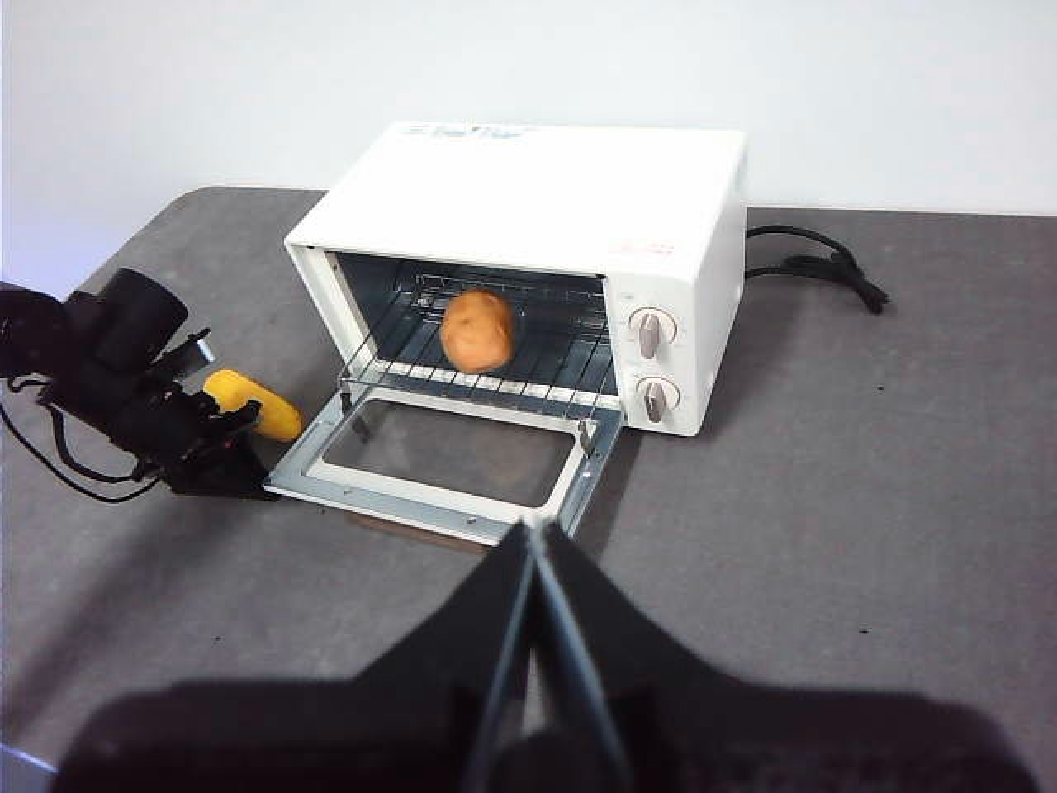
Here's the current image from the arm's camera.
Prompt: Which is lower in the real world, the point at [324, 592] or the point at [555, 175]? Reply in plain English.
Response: It's the point at [324, 592].

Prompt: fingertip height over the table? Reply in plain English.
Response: The drop is 0.429 m.

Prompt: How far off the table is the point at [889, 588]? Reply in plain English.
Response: It's 0.000 m up.

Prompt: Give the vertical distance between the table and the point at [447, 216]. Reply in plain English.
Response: Its height is 0.204 m.

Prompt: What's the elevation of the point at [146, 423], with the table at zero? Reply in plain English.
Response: It's 0.140 m up.

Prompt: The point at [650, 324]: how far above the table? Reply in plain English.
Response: It's 0.164 m up.

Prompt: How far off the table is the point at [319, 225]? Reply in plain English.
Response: It's 0.205 m up.

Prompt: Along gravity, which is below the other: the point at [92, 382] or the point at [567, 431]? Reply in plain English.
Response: It's the point at [567, 431].

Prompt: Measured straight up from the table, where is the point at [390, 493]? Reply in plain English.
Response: Its height is 0.040 m.

